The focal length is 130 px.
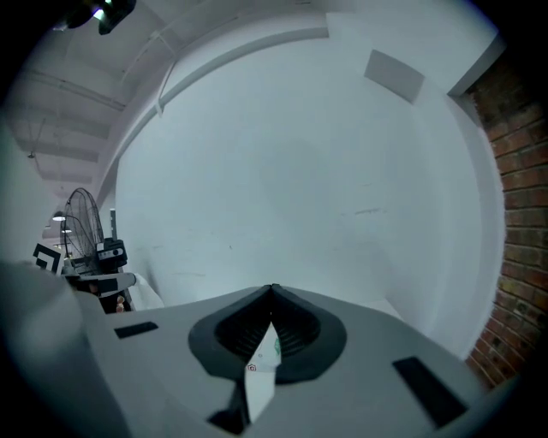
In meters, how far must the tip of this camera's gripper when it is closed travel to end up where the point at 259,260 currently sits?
0.321

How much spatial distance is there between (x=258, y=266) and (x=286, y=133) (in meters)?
0.457

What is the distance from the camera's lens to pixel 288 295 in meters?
0.087

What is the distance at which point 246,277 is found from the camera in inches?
16.88

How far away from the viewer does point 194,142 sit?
1.603 ft

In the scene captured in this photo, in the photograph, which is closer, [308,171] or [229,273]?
[308,171]

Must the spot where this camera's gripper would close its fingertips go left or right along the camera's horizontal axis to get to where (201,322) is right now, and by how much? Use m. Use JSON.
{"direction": "left", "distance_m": 0.030}

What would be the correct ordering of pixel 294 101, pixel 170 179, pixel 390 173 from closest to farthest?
pixel 390 173 → pixel 294 101 → pixel 170 179

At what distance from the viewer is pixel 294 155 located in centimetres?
37.9

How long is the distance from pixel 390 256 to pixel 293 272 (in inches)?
12.39

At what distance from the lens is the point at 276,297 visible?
0.093 m

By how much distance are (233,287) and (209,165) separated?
1.591 feet

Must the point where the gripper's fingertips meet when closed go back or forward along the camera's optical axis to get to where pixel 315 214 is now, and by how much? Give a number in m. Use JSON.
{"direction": "forward", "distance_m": 0.262}

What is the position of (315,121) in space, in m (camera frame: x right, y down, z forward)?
(0.142, -0.331, 0.357)

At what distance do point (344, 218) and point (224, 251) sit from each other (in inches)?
16.36

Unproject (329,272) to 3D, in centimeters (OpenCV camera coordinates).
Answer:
(17.1, 15.7, 35.9)

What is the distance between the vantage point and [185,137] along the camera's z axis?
1.668ft

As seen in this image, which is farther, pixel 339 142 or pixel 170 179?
pixel 170 179

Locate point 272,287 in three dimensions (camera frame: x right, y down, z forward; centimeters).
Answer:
(0.0, 5.7, 10.3)

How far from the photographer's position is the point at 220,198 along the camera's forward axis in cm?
45.1

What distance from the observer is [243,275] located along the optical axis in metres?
0.431

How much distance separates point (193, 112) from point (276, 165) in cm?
60.5

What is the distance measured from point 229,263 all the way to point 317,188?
39.0 cm

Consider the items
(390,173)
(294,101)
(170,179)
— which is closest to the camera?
(390,173)

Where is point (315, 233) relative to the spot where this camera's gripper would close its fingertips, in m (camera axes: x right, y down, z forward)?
(0.133, -0.017, 0.263)

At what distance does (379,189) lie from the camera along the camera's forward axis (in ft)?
1.037

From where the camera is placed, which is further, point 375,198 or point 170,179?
point 170,179
